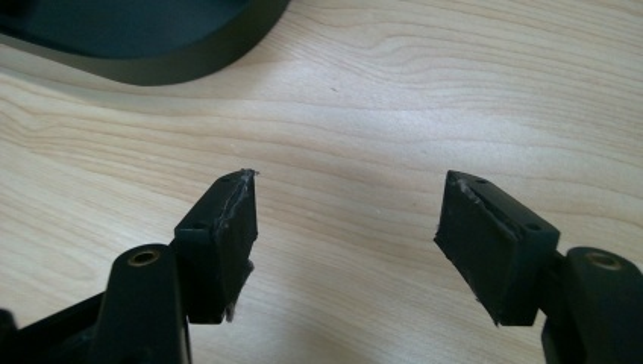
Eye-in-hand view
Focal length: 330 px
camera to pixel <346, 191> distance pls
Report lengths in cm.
15.8

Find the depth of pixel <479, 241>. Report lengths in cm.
8.3

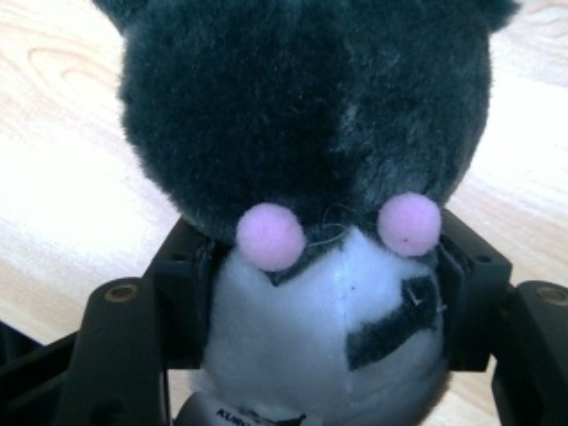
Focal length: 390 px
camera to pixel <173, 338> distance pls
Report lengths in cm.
7.6

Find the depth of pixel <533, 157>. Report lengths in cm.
20.2

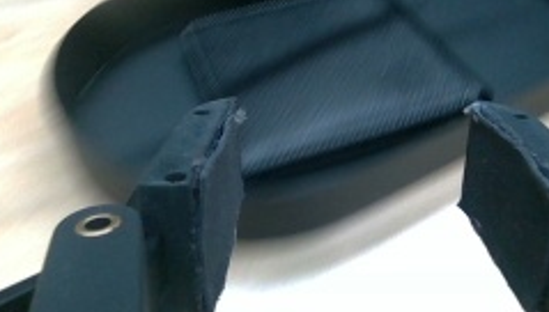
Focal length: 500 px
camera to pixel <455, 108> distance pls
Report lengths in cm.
20.4

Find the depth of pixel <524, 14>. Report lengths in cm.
28.2

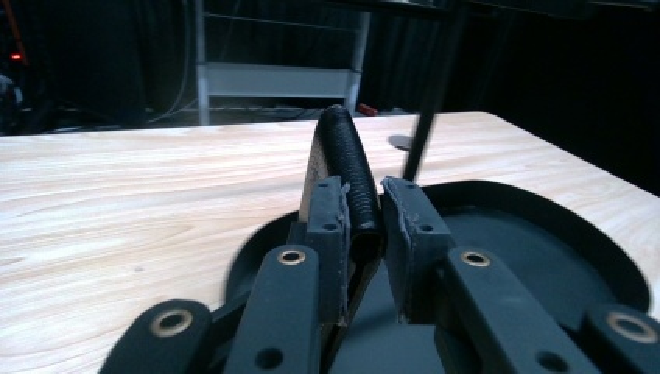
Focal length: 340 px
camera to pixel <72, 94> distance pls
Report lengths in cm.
145.2

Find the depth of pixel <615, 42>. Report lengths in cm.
93.3

